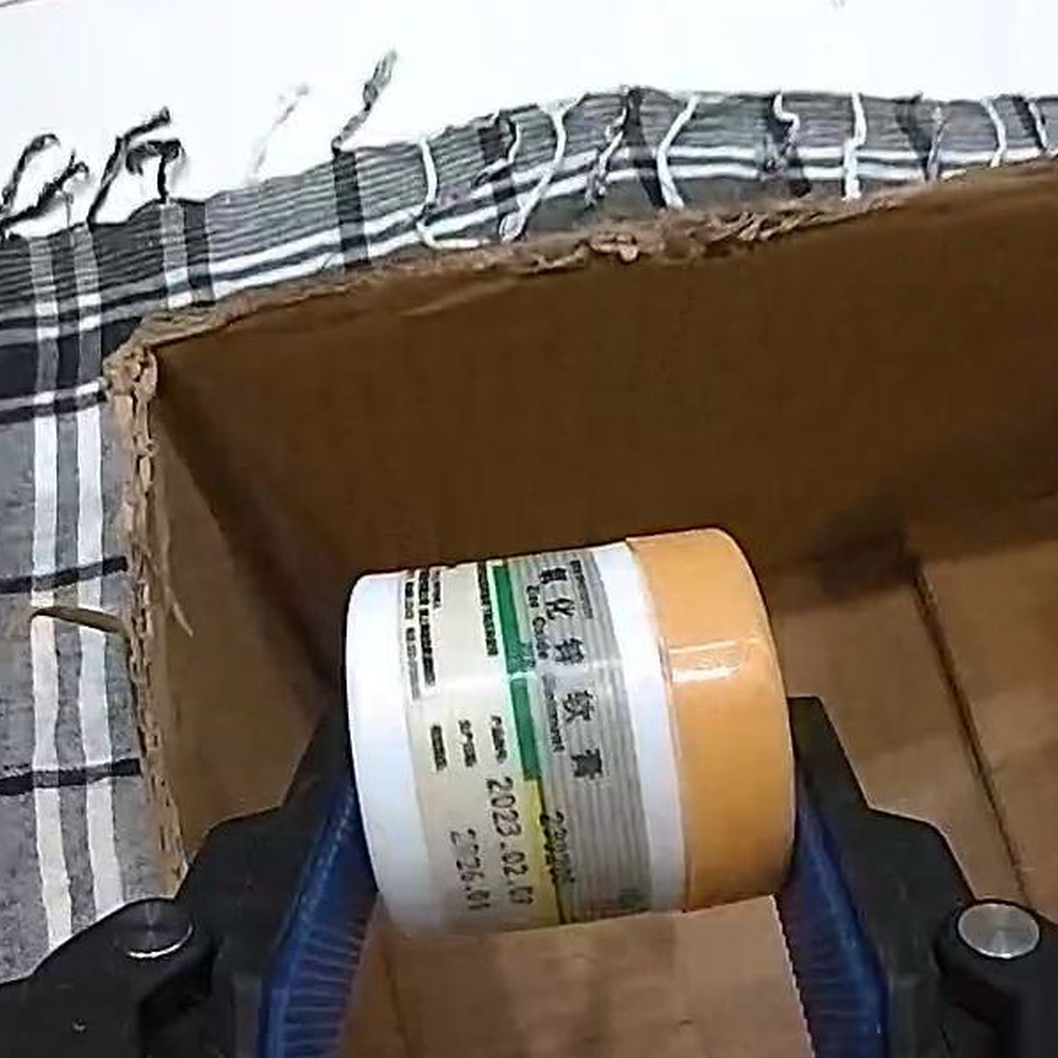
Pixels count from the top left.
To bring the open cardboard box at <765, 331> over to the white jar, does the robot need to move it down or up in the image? Down
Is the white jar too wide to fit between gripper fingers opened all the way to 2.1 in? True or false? False
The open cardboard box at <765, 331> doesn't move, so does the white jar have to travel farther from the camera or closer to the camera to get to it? Farther
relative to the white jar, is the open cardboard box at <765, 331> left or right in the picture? Right
